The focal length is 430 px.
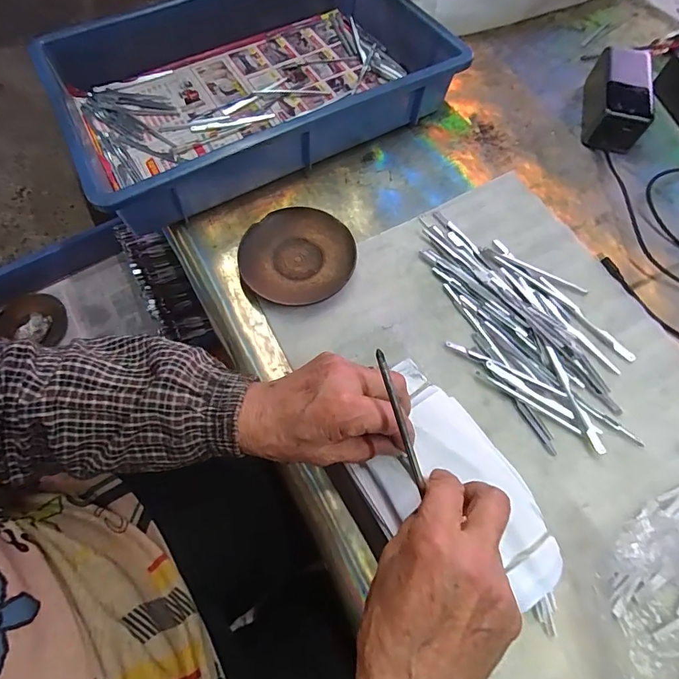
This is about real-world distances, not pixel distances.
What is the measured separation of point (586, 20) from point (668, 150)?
0.283 meters

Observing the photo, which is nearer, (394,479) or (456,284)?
(394,479)

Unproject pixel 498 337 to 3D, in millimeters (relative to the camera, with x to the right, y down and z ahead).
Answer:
(142, -6, 403)

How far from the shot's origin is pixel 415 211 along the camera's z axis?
1.522ft

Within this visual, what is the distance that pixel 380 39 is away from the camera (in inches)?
21.72

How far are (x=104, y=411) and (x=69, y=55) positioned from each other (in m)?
0.590

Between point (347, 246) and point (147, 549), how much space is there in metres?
0.309

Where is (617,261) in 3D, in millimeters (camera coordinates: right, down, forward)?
(279, -84, 447)

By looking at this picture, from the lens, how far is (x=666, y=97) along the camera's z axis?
540 millimetres

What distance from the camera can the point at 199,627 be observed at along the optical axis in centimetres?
32.3

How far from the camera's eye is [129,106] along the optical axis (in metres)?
0.509

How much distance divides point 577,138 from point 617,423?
1.149ft

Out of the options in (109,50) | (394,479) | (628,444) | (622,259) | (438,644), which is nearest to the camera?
(438,644)

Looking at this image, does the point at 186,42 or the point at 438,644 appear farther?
the point at 186,42

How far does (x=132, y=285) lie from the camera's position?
2.501ft

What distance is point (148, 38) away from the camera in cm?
54.8

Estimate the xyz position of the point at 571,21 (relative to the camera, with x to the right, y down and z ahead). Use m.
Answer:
(0.352, -0.488, 0.621)

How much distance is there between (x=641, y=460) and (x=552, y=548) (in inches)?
4.87

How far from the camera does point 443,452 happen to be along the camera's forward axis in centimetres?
32.6

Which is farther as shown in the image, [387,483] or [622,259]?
[622,259]

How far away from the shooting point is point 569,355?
396mm

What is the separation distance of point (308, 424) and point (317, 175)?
0.320 metres

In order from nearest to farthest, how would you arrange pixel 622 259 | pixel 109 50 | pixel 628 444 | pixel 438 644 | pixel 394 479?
pixel 438 644
pixel 394 479
pixel 628 444
pixel 622 259
pixel 109 50
